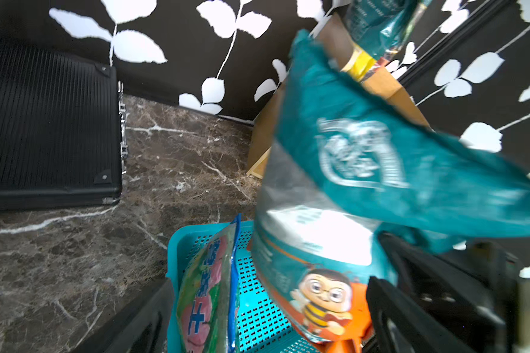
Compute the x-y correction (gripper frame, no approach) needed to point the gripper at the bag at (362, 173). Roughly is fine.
right: 6 cm, up: 3 cm
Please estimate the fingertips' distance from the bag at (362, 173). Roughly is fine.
9 cm
